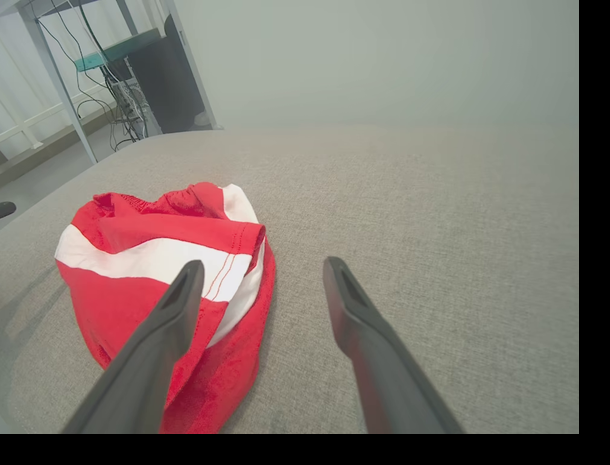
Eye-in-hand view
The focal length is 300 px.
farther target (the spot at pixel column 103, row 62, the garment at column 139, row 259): The spot at pixel column 103, row 62.
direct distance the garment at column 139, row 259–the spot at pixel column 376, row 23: 25.1 in.
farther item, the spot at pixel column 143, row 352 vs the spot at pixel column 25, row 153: The spot at pixel column 25, row 153.
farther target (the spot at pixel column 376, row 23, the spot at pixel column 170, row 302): The spot at pixel column 376, row 23.
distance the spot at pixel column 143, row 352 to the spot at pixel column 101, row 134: 104.4 in.
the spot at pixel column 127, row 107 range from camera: 61.0 in.
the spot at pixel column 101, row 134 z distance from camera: 86.8 in.
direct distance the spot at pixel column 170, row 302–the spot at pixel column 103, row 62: 60.5 in.
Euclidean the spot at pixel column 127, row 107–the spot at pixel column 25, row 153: 45.3 in.
